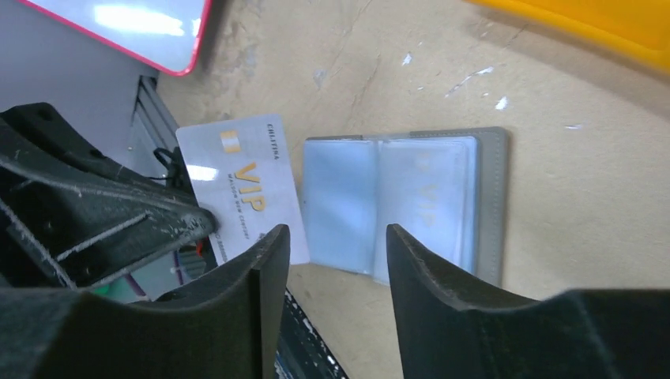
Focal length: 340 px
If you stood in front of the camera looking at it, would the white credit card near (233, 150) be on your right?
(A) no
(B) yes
B
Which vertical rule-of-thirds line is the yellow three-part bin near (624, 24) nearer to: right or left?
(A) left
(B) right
B
